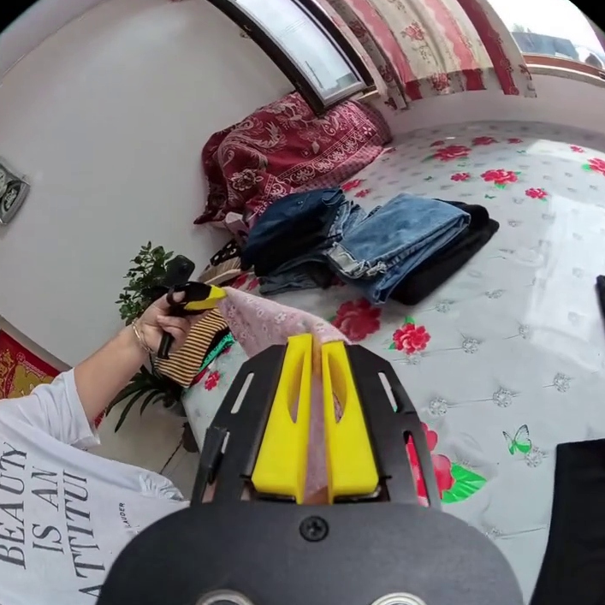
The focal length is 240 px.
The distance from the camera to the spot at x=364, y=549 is 3.1 cm.
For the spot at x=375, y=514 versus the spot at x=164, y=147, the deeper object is the spot at x=164, y=147.
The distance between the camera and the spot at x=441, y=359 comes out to 41.9 cm.
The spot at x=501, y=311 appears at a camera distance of 40.3 cm.
